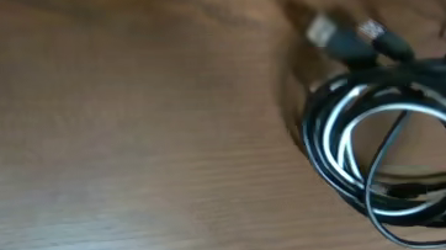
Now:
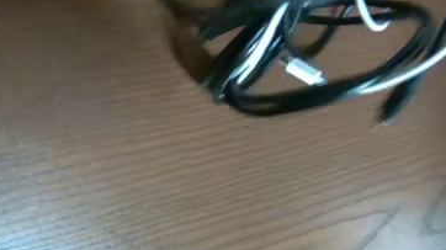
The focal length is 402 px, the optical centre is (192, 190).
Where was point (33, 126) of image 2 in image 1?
[158, 125]
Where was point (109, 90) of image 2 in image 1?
[216, 104]
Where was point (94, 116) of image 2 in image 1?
[202, 123]
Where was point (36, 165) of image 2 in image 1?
[155, 155]
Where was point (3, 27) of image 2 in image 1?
[147, 50]
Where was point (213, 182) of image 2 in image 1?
[291, 191]
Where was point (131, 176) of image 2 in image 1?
[224, 175]
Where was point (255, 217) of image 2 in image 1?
[325, 228]
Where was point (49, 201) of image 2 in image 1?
[160, 184]
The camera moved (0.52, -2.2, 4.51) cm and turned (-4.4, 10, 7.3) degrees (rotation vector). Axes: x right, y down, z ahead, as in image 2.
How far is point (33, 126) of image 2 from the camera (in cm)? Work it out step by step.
In image 1: (158, 125)
Lens distortion: small
Without the rotation = (158, 125) rotated by (4.4, -10, -7.3) degrees = (74, 100)
Shift in x = 74 - 33 = 41 px
Pixels from centre = 74 - 192 = -118 px
Depth = (focal length * move right - pixels from centre * move ahead) / shift = (402 * 0.52 - (-118) * 4.51) / 41 = (209.04 - (-532.18)) / 41 = 741.22 / 41 = 18.1 cm
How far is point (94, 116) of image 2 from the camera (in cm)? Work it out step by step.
In image 1: (202, 123)
Lens distortion: small
Without the rotation = (202, 123) rotated by (4.4, -10, -7.3) degrees = (120, 94)
Shift in x = 120 - 94 = 26 px
Pixels from centre = 120 - 192 = -72 px
Depth = (focal length * move right - pixels from centre * move ahead) / shift = (402 * 0.52 - (-72) * 4.51) / 26 = (209.04 - (-324.72)) / 26 = 533.76 / 26 = 20.5 cm
